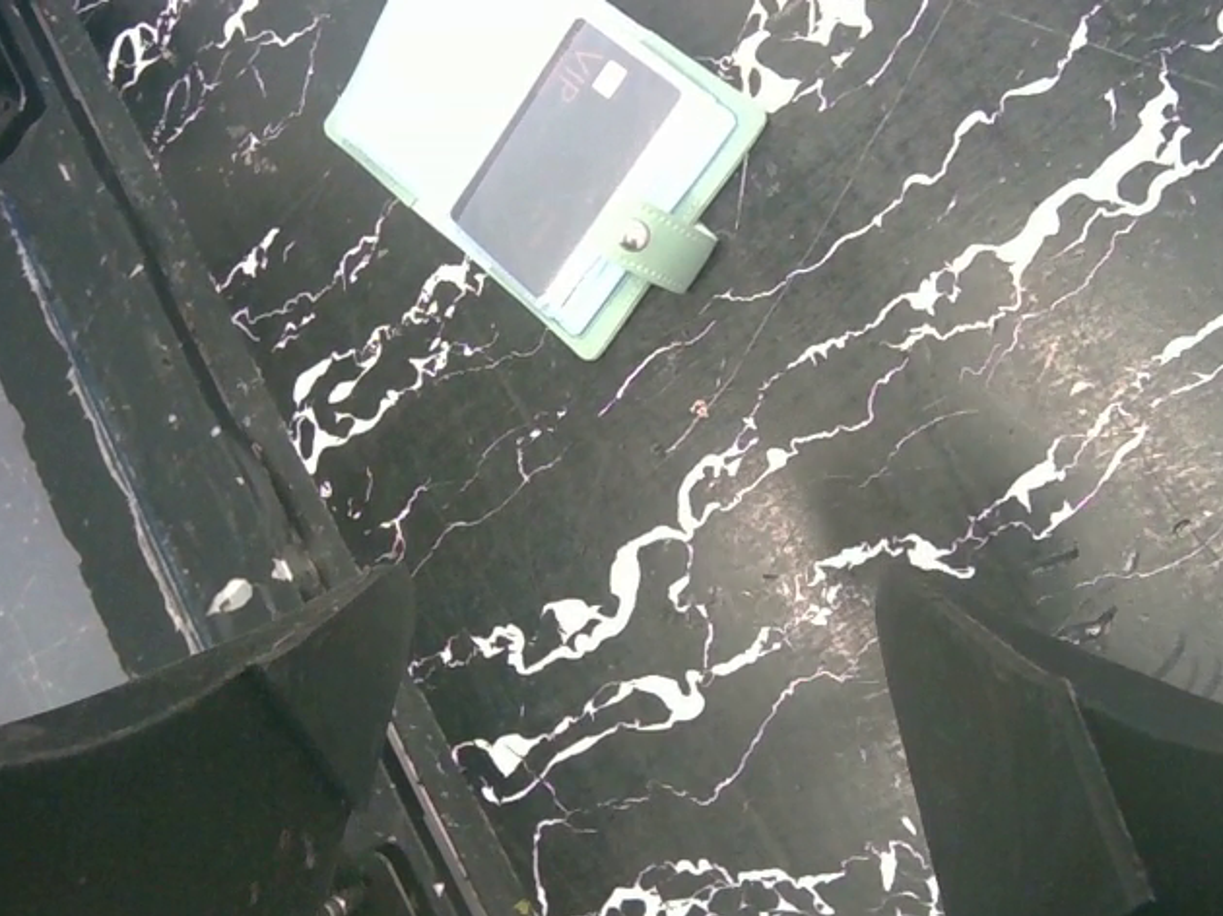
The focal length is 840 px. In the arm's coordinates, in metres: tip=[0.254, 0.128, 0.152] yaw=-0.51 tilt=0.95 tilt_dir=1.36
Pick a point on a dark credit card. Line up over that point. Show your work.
Dark credit card: pixel (593, 115)
Where the gripper would land: (803, 539)
Offset right in the image ≈ -0.068 m
Offset up in the image ≈ 0.146 m
Image right, in the arm's axes = (cos(yaw), sin(yaw)) = (cos(-0.51), sin(-0.51)) = (0.873, -0.488)
Image up, in the arm's axes = (-sin(yaw), cos(yaw)) = (0.488, 0.873)
Move = offset right × image right + offset up × image up = -0.068 × (0.873, -0.488) + 0.146 × (0.488, 0.873) = (0.012, 0.161) m
New position = tip + move = (0.254, 0.128) + (0.012, 0.161) = (0.266, 0.289) m
Length of the move = √(0.012² + 0.161²) = 0.161 m
Lined up to begin with (within 0.02 m)? 0.161 ≥ 0.02, so no
